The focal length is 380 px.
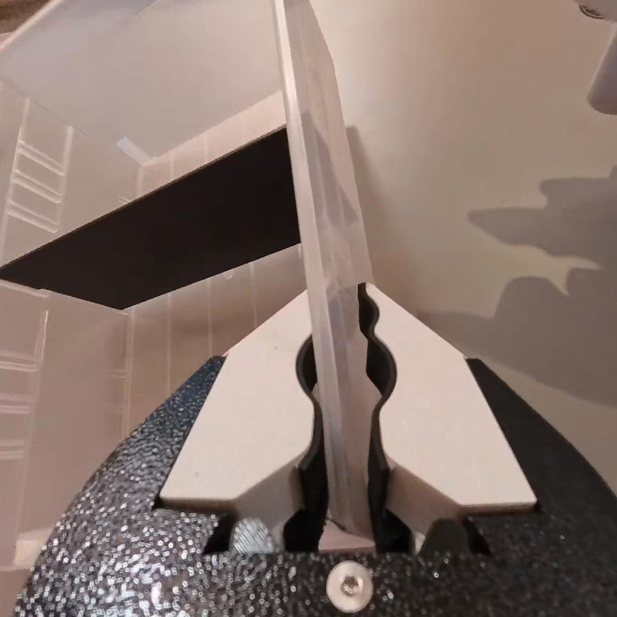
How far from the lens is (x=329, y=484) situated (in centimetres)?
9.4

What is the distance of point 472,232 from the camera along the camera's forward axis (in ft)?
0.717

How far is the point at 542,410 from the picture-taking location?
17.6cm

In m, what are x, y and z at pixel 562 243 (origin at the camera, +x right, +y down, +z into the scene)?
(0.142, -0.035, 0.198)

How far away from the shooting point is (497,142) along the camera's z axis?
0.231m

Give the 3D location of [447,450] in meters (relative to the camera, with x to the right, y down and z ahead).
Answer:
(0.027, 0.027, 0.068)

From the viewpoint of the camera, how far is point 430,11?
0.285 m

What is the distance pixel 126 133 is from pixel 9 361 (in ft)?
0.594

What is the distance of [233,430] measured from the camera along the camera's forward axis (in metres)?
0.077

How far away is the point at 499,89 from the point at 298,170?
0.679 feet

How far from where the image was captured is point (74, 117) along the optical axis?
29.1cm

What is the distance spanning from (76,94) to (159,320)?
0.160 m

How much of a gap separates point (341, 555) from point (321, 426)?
1.11 inches

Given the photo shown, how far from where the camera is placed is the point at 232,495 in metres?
0.064

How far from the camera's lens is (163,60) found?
0.265 metres

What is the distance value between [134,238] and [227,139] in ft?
0.413

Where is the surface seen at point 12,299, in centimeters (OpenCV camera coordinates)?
(-16.3, -0.3, 23.2)
